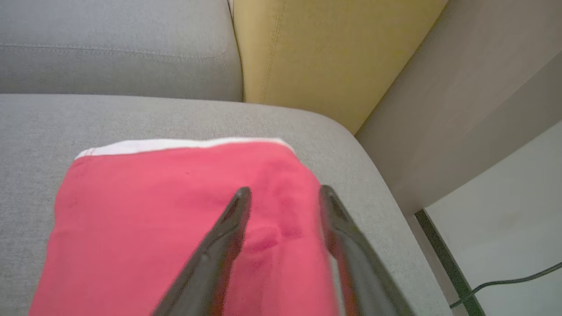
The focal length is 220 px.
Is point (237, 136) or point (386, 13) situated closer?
point (237, 136)

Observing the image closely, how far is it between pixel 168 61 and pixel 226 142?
10.94 inches

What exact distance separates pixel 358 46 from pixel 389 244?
32.8 cm

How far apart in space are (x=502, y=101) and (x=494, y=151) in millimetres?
185

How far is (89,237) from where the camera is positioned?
0.154 meters

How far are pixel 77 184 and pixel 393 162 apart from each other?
54.1 cm

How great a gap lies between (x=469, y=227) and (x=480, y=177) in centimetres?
13.9

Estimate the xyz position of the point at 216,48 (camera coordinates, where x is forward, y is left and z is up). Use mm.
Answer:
(451, 136, 267)

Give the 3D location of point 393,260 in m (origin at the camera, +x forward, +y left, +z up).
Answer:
(0.220, -0.115, -0.087)

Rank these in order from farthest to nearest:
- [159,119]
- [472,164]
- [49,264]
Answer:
[472,164]
[159,119]
[49,264]

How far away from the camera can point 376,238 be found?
0.229 m

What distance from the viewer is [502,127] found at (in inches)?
14.48

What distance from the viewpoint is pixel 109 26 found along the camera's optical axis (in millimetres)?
374

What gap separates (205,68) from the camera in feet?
1.400

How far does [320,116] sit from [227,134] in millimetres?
179

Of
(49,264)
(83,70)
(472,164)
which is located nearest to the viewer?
(49,264)

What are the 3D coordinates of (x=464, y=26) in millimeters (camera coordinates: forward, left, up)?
(345, -306, 250)

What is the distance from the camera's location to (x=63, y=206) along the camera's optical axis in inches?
6.54

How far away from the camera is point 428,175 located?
1.539 ft

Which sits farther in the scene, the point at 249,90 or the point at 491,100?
the point at 249,90

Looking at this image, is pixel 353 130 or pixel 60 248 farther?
pixel 353 130

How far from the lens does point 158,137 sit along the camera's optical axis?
9.10 inches

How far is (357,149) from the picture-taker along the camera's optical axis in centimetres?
33.7
